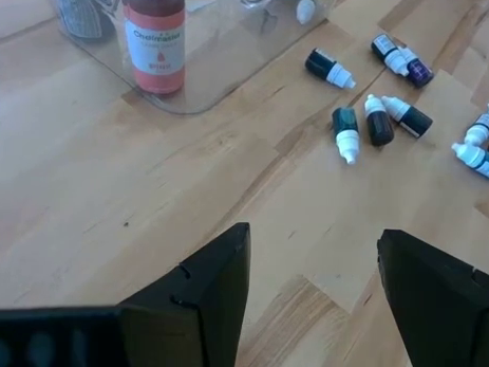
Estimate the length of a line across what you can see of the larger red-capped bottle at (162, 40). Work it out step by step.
Real size ~ 3.5 cm
Edges: (127, 40), (184, 40)
Size in the image = 184 - 127 = 57 px
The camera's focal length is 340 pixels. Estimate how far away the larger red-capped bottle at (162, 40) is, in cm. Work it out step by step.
Distance from the camera = focal length * real size / size in the image = 340 * 3.5 / 57 = 20.9 cm
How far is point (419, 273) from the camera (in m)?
0.08
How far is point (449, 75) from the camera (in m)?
0.36
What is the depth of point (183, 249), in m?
0.21
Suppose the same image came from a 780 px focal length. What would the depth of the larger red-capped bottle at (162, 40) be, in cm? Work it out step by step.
Distance from the camera = focal length * real size / size in the image = 780 * 3.5 / 57 = 47.9 cm
